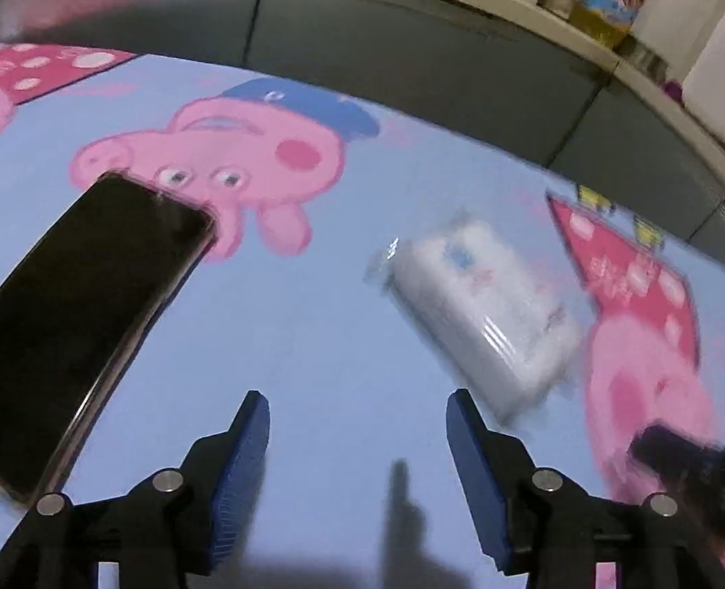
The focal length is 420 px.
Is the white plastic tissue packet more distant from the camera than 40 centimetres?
No

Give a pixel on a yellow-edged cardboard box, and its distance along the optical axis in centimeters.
There isn't a yellow-edged cardboard box in this view.

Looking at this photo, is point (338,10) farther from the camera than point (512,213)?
Yes

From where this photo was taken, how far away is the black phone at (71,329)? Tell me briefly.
14.1 centimetres or so.

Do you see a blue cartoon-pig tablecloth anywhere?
Yes

